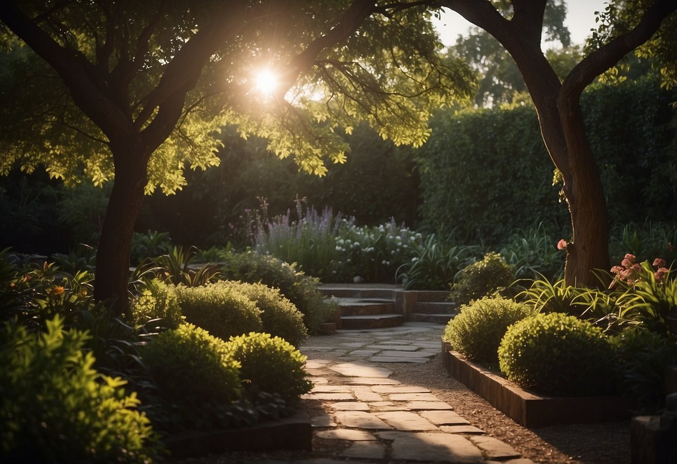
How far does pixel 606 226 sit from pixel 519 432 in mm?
3154

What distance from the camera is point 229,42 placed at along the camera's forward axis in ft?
23.1

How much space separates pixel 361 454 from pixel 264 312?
2.83 m

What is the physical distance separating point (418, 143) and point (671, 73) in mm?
3008

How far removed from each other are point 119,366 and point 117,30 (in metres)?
3.69

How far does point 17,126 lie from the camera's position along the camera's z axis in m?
6.71

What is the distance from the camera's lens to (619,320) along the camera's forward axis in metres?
5.44

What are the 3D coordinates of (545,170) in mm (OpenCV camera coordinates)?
(3820, -1138, 12922)

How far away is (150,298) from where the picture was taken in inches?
220

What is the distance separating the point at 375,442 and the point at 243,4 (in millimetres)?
3800

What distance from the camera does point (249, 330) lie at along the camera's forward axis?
5.87m

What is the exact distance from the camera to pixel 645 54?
815cm

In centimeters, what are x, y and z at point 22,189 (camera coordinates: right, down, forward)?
(-691, -93, 1532)

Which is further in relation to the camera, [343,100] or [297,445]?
[343,100]

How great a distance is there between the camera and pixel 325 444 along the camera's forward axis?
3.99 metres

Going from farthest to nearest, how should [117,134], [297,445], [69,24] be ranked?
1. [69,24]
2. [117,134]
3. [297,445]

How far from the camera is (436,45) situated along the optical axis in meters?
8.23

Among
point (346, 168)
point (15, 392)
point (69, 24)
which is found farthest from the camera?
point (346, 168)

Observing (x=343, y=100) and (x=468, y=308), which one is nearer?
(x=468, y=308)

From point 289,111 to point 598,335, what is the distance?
4673mm

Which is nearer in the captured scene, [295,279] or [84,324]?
[84,324]

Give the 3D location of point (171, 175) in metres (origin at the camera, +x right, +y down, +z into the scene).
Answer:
(-2.00, -0.67, 8.35)

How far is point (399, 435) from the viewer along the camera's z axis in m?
4.18
